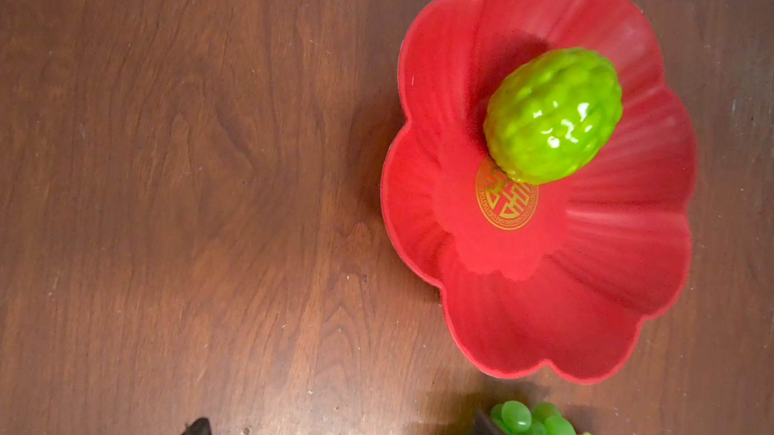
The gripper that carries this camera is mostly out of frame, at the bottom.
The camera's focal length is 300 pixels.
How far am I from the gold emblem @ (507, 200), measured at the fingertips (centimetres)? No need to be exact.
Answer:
The gold emblem @ (507, 200) is 21 centimetres away.
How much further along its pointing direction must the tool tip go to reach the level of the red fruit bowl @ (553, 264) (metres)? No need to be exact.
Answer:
The red fruit bowl @ (553, 264) is 0.15 metres ahead.
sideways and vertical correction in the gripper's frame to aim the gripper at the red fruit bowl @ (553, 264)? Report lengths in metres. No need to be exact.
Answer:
The sideways and vertical offset from the gripper's axis to the red fruit bowl @ (553, 264) is 0.17 metres to the right and 0.03 metres down.
